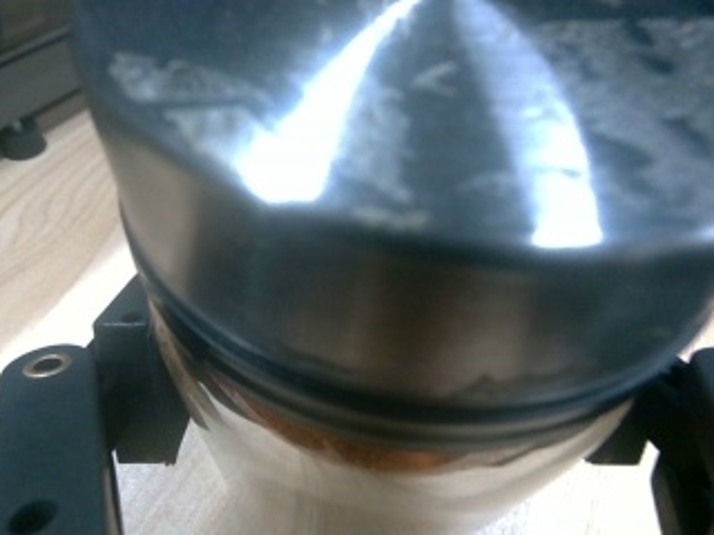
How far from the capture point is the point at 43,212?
16.4cm

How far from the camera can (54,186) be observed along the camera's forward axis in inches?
6.84

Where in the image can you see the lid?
(427, 177)

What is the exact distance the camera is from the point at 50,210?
16.6 centimetres

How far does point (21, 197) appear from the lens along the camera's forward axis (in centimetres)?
16.9

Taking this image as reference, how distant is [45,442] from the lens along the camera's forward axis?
0.185 feet

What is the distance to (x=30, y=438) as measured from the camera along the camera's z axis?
5.7cm
